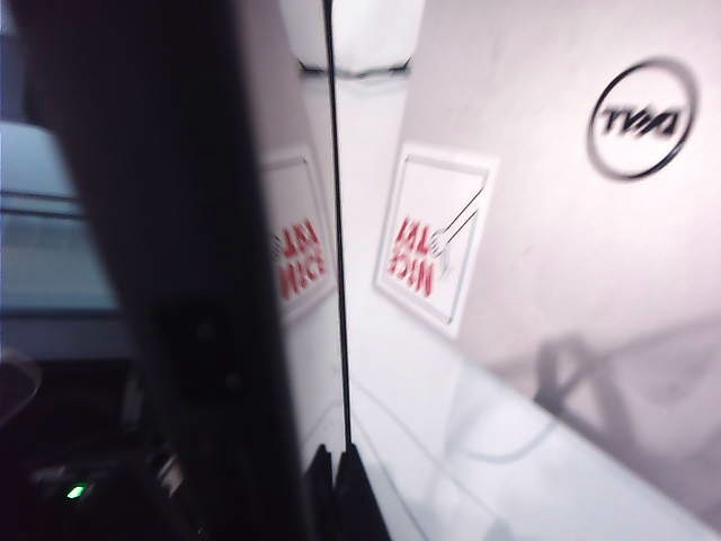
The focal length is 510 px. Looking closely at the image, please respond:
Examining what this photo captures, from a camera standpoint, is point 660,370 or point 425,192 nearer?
point 660,370

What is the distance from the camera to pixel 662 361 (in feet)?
0.55

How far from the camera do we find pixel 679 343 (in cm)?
16.2

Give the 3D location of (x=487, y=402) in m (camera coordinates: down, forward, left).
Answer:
(0.069, 0.265, -0.062)

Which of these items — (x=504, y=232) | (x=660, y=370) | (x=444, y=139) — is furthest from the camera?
(x=444, y=139)

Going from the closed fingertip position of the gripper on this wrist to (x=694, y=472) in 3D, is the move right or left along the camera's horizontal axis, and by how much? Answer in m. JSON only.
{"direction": "right", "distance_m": 0.108}

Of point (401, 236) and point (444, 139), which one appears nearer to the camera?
point (444, 139)

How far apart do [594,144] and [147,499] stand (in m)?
0.21

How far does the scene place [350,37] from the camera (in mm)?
435

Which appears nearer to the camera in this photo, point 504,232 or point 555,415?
point 555,415

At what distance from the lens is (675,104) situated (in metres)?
0.17

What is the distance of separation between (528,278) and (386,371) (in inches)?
6.34

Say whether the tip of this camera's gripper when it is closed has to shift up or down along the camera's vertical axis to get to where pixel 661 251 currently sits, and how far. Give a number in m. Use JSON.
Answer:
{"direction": "up", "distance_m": 0.043}

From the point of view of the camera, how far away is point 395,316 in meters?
0.35

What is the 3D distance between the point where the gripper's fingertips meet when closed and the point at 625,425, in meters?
0.13

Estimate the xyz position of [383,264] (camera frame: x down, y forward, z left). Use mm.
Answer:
(-3, 328, -11)

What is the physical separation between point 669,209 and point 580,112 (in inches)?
2.16

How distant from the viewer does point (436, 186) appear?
281 millimetres

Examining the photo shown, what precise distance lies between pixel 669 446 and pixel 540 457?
7.7 cm

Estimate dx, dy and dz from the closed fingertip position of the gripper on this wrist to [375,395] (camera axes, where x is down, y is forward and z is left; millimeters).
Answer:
(53, 271, -15)

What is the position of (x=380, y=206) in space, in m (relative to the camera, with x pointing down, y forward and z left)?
(-0.046, 0.376, -0.010)

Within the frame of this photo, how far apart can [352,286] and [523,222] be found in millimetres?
206

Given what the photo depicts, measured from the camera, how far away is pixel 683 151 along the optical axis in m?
0.16

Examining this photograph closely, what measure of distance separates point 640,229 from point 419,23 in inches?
7.72

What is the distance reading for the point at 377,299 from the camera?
37.2 centimetres

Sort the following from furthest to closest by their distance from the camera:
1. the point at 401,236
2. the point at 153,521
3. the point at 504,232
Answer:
the point at 401,236, the point at 504,232, the point at 153,521

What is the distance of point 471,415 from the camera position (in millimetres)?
275
